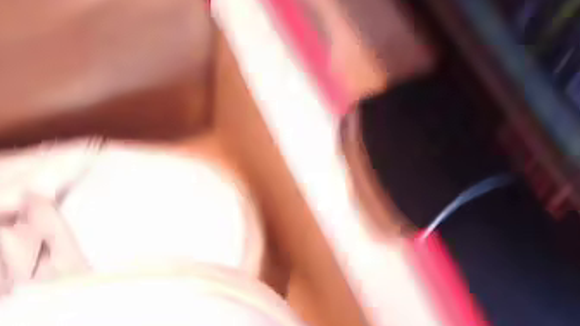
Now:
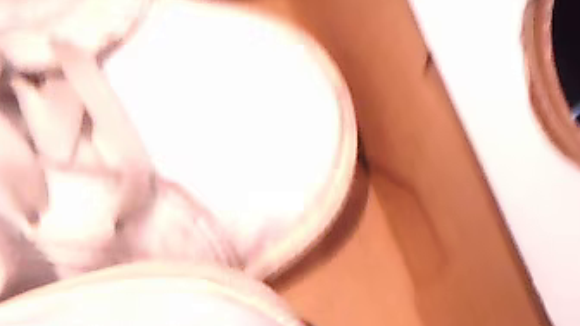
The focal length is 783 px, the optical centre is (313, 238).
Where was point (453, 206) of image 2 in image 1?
[332, 294]
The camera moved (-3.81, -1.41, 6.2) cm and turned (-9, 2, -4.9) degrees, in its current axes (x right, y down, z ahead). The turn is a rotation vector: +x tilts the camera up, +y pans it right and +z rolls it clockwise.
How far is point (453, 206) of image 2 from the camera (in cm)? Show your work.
In image 1: (332, 294)
Lens distortion: small
Corrected for the turn = (332, 294) rotated by (9, -2, 4.9) degrees = (305, 171)
Parallax in x = 305 - 453 = -148 px
Pixels from centre = 305 - 313 = -8 px
Depth = (focal length * move right - pixels from centre * move ahead) / parallax = (783 * (-3.81) - (-8) * 6.2) / (-148) = (-2983.23 - (-49.6)) / (-148) = -2933.63 / (-148) = 19.8 cm
